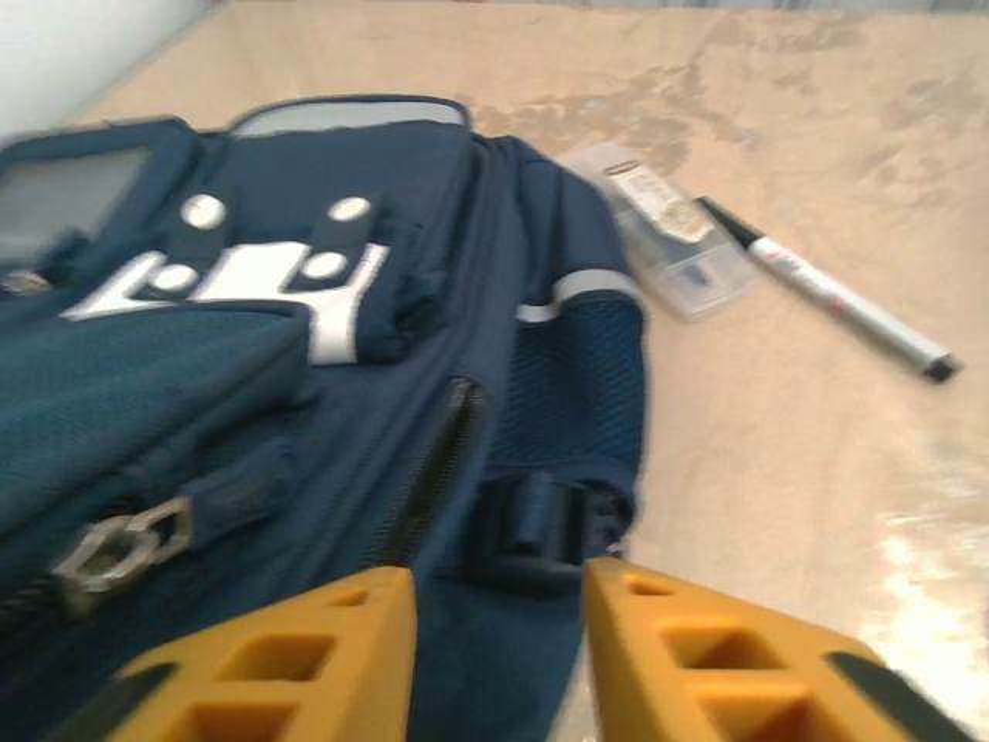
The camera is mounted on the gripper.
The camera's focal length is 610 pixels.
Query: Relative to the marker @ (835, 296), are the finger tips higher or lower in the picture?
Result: In the picture, the finger tips appear lower than the marker @ (835, 296).
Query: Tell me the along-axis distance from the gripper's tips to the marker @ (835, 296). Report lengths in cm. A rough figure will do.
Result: 20 centimetres or so.
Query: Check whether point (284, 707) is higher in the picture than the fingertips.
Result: No.
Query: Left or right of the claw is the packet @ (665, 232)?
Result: For the packet @ (665, 232), it's right.
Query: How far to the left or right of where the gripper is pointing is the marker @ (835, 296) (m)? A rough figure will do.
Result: Should be 0.15 metres to the right.
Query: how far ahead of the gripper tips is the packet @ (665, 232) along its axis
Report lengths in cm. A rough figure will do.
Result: About 23 centimetres.
